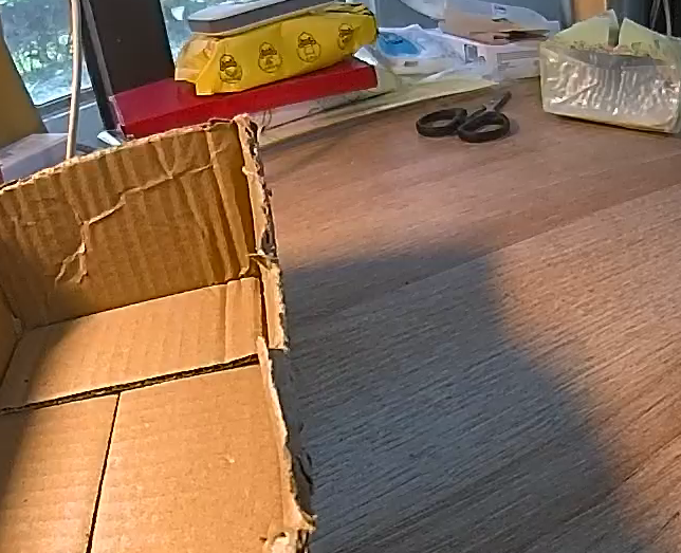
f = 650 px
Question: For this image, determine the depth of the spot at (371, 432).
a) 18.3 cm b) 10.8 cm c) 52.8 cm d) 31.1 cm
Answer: a

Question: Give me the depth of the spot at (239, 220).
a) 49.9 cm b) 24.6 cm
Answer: b

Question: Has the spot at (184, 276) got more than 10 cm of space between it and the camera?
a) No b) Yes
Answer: b

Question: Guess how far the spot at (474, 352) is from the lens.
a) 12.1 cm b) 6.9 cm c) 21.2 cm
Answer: c

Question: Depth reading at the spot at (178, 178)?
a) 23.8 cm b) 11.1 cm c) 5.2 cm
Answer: a

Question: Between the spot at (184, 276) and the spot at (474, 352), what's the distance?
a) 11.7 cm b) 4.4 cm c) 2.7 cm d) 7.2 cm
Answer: a

